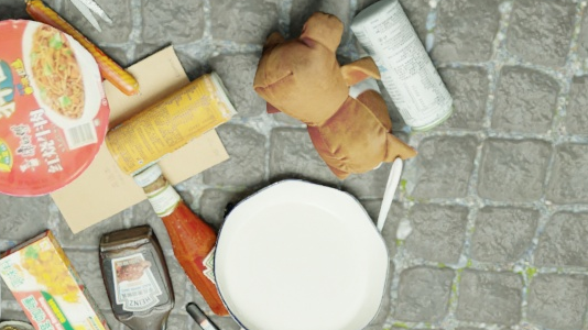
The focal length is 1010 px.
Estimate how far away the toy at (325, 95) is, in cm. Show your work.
Opposite edges: (304, 22), (374, 169)
Physical size ≈ 18.1 cm
Apparent size = sqrt((374 - 304)^2 + (169 - 22)^2) = 163 px
Distance = focal length * physical size / apparent size = 1010 * 18.1 / 163 = 112.2 cm
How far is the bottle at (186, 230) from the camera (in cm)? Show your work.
Opposite edges: (148, 165), (229, 314)
Physical size ≈ 20.1 cm
Apparent size = sqrt((229 - 148)^2 + (314 - 165)^2) = 170 px
Distance = focal length * physical size / apparent size = 1010 * 20.1 / 170 = 119.4 cm
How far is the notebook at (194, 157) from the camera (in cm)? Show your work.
Opposite edges: (61, 214), (218, 133)
Physical size ≈ 20.6 cm
Apparent size = sqrt((218 - 61)^2 + (214 - 133)^2) = 177 px
Distance = focal length * physical size / apparent size = 1010 * 20.6 / 177 = 117.5 cm
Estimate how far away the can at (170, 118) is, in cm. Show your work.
Opposite edges: (113, 157), (226, 91)
Physical size ≈ 14.7 cm
Apparent size = sqrt((226 - 113)^2 + (157 - 91)^2) = 131 px
Distance = focal length * physical size / apparent size = 1010 * 14.7 / 131 = 113.3 cm
